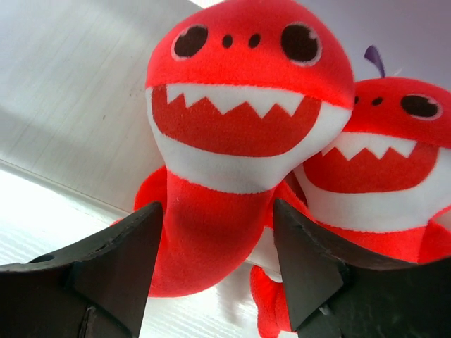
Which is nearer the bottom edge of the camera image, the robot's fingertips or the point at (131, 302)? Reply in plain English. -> The point at (131, 302) is closer to the bottom edge than the robot's fingertips.
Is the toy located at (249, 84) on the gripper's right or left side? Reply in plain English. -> Looks like right.
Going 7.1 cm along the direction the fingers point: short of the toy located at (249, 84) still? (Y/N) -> N
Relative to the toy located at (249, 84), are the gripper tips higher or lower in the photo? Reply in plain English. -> In the photo, the gripper tips appear lower than the toy located at (249, 84).
